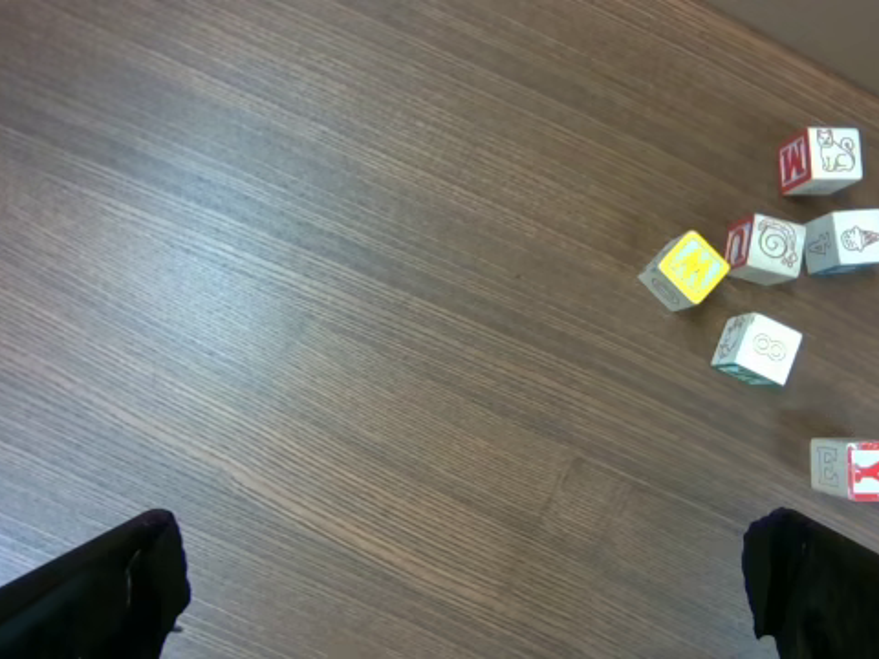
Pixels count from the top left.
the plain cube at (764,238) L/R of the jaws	right
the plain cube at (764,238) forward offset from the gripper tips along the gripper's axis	0.238 meters
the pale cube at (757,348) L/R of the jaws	right
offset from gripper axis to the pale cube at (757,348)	0.149 meters right, then 0.074 meters down
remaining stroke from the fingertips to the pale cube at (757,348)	0.206 meters
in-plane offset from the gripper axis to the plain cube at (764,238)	0.156 meters right, then 0.024 meters down
